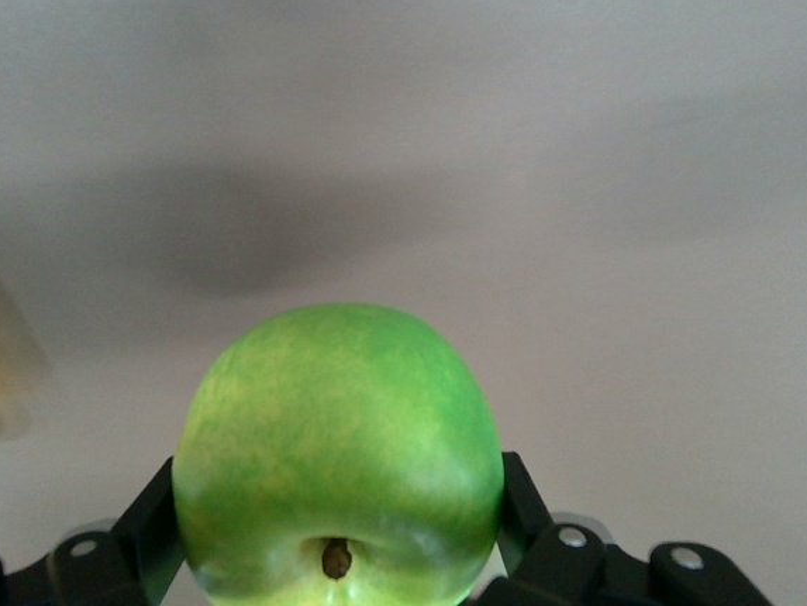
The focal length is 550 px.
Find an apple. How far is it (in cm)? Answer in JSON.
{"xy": [338, 471], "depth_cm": 10.8}
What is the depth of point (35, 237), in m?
0.335
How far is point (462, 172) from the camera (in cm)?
30.4
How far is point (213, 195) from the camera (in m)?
0.316
